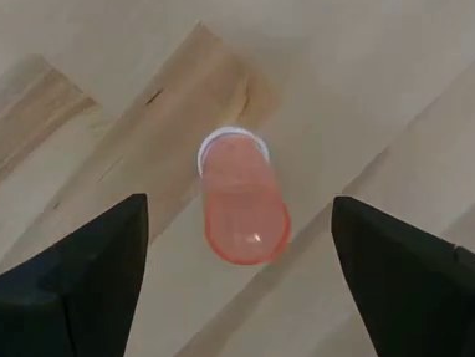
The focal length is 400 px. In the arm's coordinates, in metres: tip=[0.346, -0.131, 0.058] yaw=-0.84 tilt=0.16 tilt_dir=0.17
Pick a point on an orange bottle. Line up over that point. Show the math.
Orange bottle: pixel (248, 223)
Spot straight below the gripper: (243, 212)
Error right in the picture ≈ 0.000 m
Error up in the picture ≈ 0.000 m
Picture right, in the arm's axes = (cos(yaw), sin(yaw)) = (cos(-0.84), sin(-0.84)) = (0.667, -0.745)
Picture up, in the arm's axes = (-sin(yaw), cos(yaw)) = (0.745, 0.667)
Move = error right * picture right + error up * picture up = 0.000 * (0.667, -0.745) + 0.000 * (0.745, 0.667) = (0.000, 0.000) m
Goal = tip + move = (0.346, -0.131) + (0.000, 0.000) = (0.346, -0.131) m
Distance to move = sqrt(0.000^2 + 0.000^2) = 0.000 m
Already lined up (within 0.02 m)? 0.000 < 0.02, so yes
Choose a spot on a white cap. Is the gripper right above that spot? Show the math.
White cap: pixel (225, 131)
Spot straight below the gripper: (243, 212)
Error right in the picture ≈ 0.001 m
Error up in the picture ≈ 0.012 m
Picture right, in the arm's axes = (cos(yaw), sin(yaw)) = (cos(-0.84), sin(-0.84)) = (0.667, -0.745)
Picture up, in the arm's axes = (-sin(yaw), cos(yaw)) = (0.745, 0.667)
Move = error right * picture right + error up * picture up = 0.001 * (0.667, -0.745) + 0.012 * (0.745, 0.667) = (0.010, 0.007) m
Goal = tip + move = (0.346, -0.131) + (0.010, 0.007) = (0.356, -0.124) m
Distance to move = sqrt(0.010^2 + 0.007^2) = 0.012 m
Lined up (within 0.02 m)? 0.012 < 0.02, so yes
